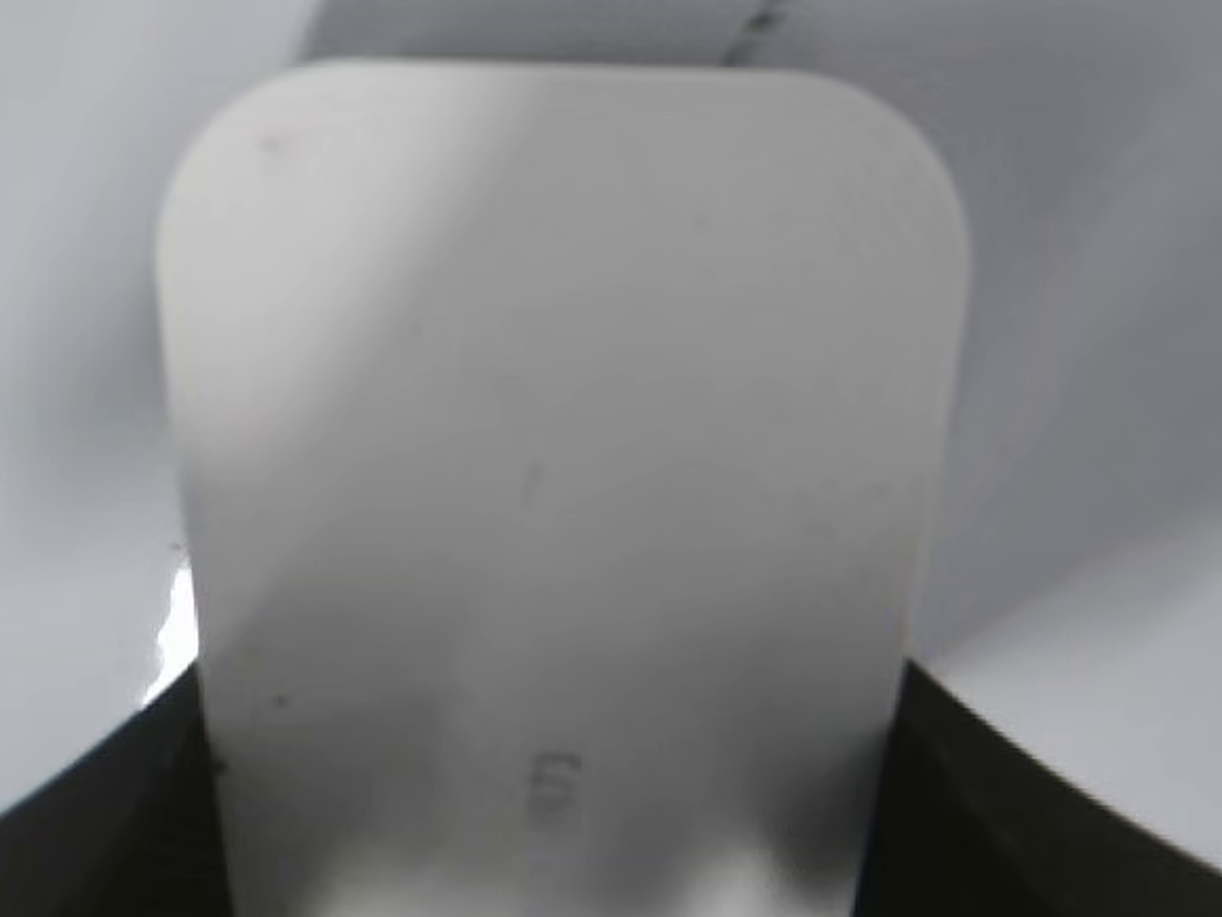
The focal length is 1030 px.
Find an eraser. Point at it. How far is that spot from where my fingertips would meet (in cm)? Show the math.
Where the fingertips would meet: pixel (542, 684), depth ≈ 12.1 cm
Eraser: pixel (548, 530), depth ≈ 8.2 cm
Forward = object depth - fingertip depth = 8.2 - 12.1 = -3.9 cm
Right of the fingertips ≈ 0.1 cm
Down from the fingertips ≈ -2.0 cm
Total distance = √(forward² + right² + down²) = √((-3.9)² + 0.1² + (-2.0)²) = 4.4 cm
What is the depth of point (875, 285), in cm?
7.6
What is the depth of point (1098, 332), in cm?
11.3
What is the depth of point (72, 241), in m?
0.110
